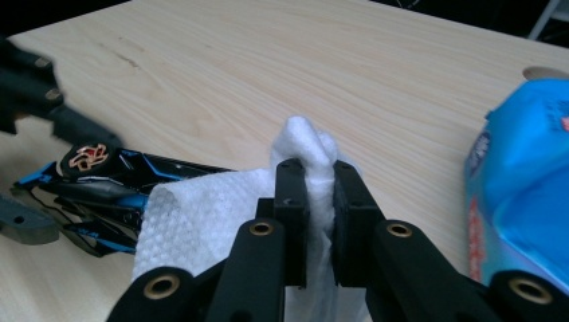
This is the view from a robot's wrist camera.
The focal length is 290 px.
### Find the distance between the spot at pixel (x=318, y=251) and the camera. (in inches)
Roughly 3.4 in.

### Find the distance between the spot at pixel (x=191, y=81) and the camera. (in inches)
Roughly 11.8 in.

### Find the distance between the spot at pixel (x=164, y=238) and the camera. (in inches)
Roughly 3.5 in.

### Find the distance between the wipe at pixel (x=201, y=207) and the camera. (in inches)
Roughly 3.6 in.

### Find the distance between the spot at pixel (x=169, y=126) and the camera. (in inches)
Roughly 9.8 in.

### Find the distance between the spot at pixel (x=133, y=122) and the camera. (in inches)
Roughly 10.0 in.

